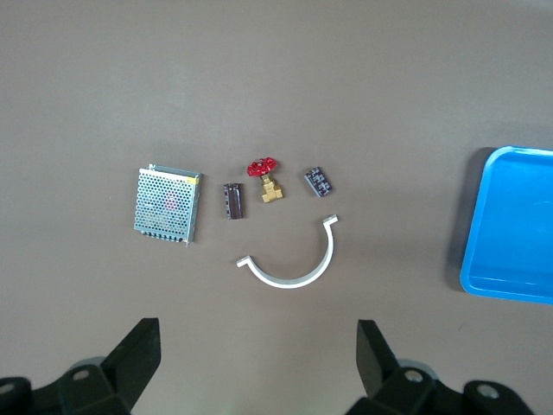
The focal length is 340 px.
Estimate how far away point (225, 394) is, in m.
0.686
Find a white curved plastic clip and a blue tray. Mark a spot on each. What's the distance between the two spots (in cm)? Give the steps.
White curved plastic clip: pixel (302, 281), depth ~ 61.7 cm
Blue tray: pixel (507, 263), depth ~ 60.9 cm
Difference in the image plane ~ 37.7 cm
Depth difference = 61.7 - 60.9 = 0.8 cm
Total distance = sqrt(difference in the image plane**2 + depth difference**2) = sqrt(37.7**2 + 0.8**2) = 37.7 cm
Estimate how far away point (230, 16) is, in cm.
55.7
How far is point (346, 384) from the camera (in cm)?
67.0
